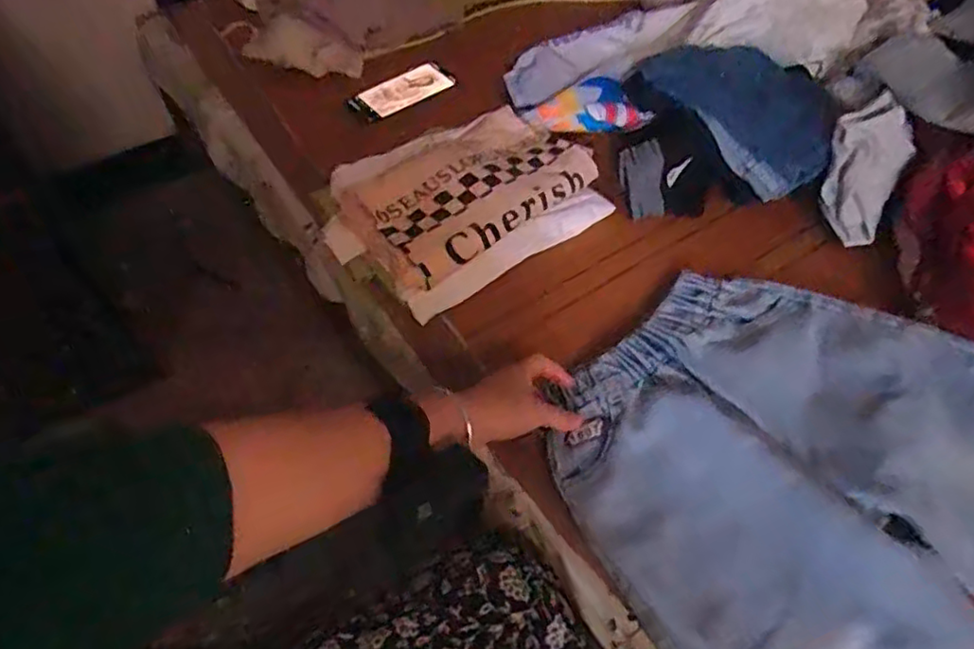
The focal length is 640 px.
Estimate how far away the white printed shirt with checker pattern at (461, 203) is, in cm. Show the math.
Opposite edges: (340, 263), (561, 138)
Real size ≈ 31.0 cm
Size in pixels = √((561 - 340)² + (263 - 138)²) = 254 px
Distance = focal length · real size / size in pixels = 640 · 31.0 / 254 = 78.1 cm
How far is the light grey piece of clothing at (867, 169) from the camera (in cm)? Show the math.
Opposite edges: (895, 97), (832, 230)
Real size ≈ 16.1 cm
Size in pixels = √((895 - 832)² + (230 - 97)²) = 147 px
Distance = focal length · real size / size in pixels = 640 · 16.1 / 147 = 70.1 cm
